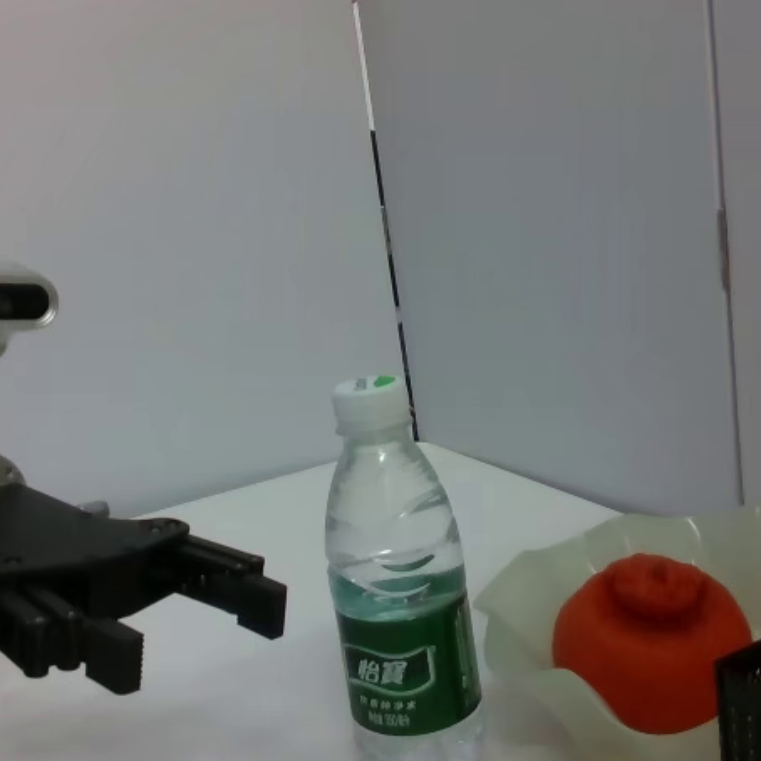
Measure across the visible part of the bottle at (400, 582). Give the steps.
Physical size ≈ 5.9 cm
Endpoints: (330, 594), (464, 573)
Apparent size = √((464 - 330)² + (594 - 573)²) = 136 px
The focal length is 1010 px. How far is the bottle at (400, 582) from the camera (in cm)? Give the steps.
Depth = focal length · physical size / apparent size = 1010 · 5.9 / 136 = 43.8 cm
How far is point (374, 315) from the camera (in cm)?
96.1
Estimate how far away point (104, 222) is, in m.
0.851
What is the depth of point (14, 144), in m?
0.814
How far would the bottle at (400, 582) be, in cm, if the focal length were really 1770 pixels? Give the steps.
Depth = focal length · physical size / apparent size = 1770 · 5.9 / 136 = 76.8 cm
